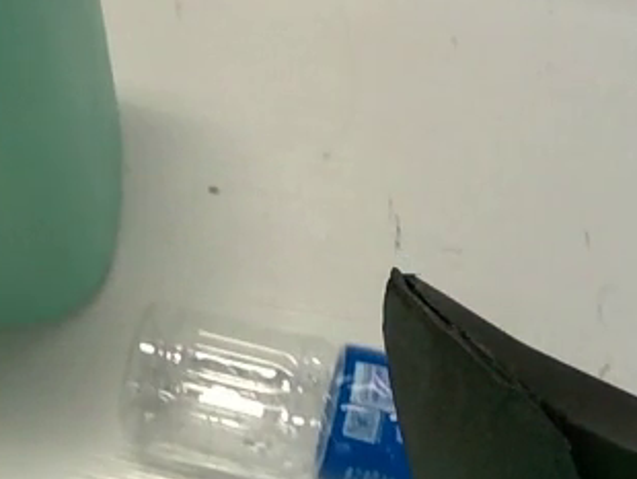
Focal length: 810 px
Need depth of pixel [442, 323] from the camera.

About 12.1 cm.

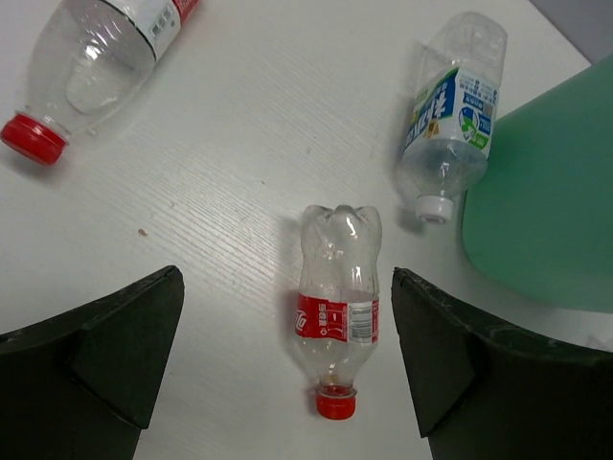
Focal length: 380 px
Need depth of pixel [491, 291] from the camera.

About 38.0 cm.

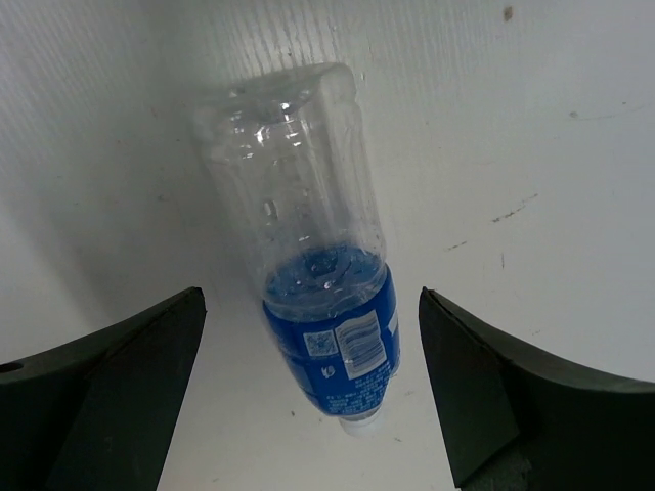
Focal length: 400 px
Need depth of pixel [173, 55] from the camera.

About 17.2 cm.

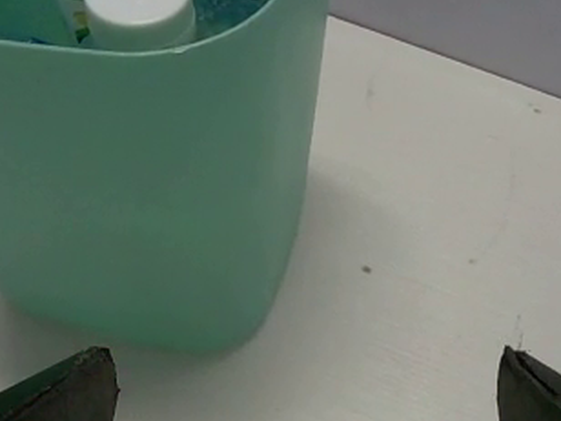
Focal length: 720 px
Need depth of pixel [321, 106] from the camera.

About 56.5 cm.

